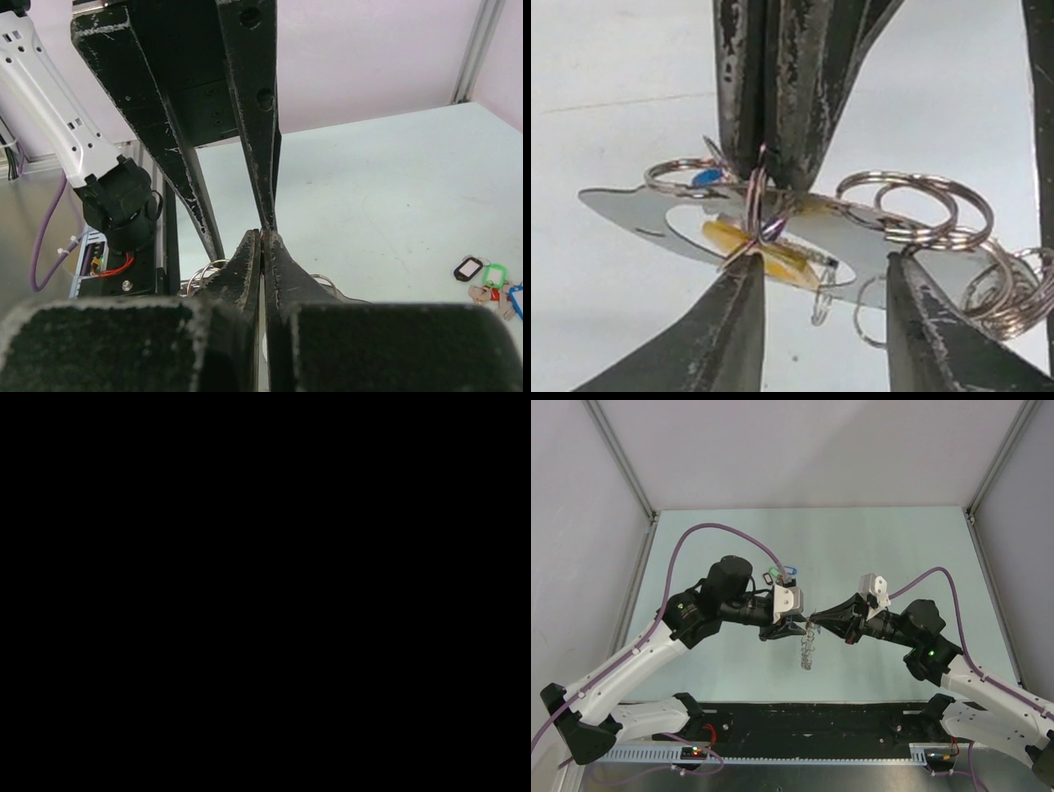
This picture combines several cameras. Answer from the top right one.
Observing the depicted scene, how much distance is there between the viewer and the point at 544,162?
46.2cm

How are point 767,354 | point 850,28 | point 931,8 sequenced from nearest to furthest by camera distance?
point 850,28 < point 767,354 < point 931,8

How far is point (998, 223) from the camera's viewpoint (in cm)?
41.5

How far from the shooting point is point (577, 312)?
1.435 feet

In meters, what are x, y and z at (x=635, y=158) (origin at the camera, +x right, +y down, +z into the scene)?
(-0.089, -0.022, 0.454)

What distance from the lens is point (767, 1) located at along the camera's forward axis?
114mm

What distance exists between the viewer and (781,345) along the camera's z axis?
0.416 metres

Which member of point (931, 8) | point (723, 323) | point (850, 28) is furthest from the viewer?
point (931, 8)

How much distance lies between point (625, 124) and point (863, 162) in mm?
141

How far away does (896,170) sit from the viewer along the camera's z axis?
1.410 feet

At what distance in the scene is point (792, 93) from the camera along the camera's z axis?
11.6 cm

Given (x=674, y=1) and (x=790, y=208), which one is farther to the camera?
(x=674, y=1)

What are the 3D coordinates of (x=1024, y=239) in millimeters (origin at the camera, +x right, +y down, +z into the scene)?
(123, 23, 412)

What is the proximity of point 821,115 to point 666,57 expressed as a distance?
359 millimetres

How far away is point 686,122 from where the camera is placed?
0.455 meters

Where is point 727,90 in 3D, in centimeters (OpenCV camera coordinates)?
(-1.0, -1.6, 11.9)

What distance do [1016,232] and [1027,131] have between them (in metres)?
0.057

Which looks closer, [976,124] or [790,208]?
[790,208]

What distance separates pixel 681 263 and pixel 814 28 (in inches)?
13.18

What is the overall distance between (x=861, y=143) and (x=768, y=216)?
1.009ft

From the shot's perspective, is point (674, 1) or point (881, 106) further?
point (674, 1)

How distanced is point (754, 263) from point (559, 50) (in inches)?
14.98

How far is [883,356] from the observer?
407 millimetres
